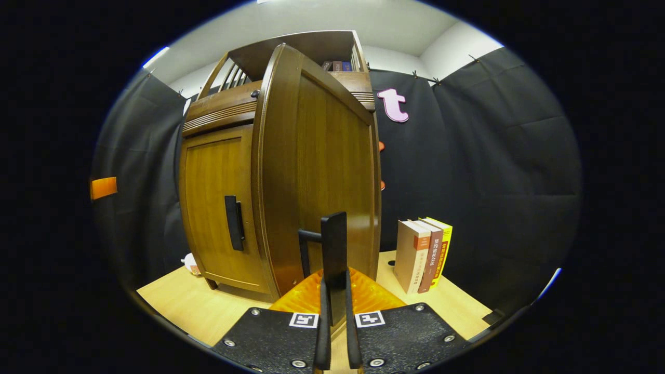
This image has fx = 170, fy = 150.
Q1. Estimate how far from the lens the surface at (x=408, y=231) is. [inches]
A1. 20 in

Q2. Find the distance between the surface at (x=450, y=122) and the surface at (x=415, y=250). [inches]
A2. 41 in

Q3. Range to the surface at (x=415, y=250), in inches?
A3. 17 in

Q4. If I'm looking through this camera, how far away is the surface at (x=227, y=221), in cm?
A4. 35 cm

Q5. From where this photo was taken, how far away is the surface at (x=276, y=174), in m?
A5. 0.15 m

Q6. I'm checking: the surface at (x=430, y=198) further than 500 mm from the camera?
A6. Yes

